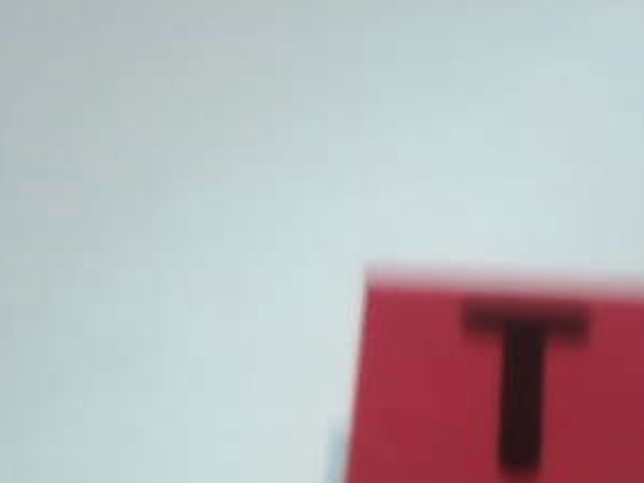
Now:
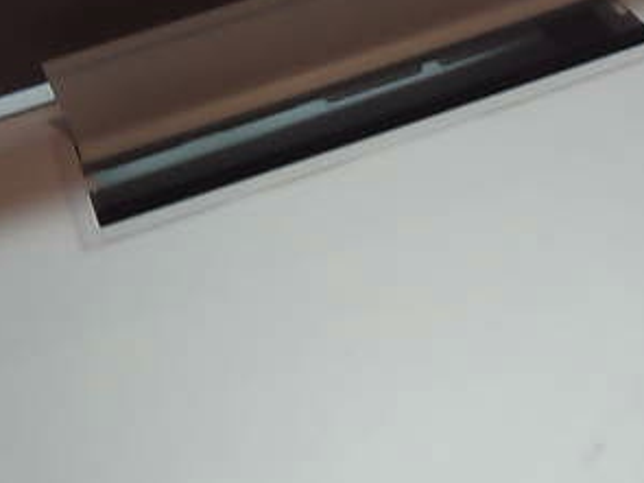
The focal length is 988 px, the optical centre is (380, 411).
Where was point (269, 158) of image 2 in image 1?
out of view
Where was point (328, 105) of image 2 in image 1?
out of view
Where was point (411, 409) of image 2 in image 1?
out of view
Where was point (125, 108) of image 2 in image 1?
out of view
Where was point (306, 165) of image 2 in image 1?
out of view
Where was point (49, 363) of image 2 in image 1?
out of view
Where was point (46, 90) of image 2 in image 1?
out of view
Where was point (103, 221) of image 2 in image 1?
out of view
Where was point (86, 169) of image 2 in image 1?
out of view
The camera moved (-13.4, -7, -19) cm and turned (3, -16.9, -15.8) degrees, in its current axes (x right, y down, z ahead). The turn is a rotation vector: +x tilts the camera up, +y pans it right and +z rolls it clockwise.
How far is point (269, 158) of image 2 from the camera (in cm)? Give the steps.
Match in image 1: out of view, so can't triangulate
Estimated depth ≈ 62.5 cm
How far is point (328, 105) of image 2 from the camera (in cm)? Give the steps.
Match in image 1: out of view, so can't triangulate
Estimated depth ≈ 64.9 cm
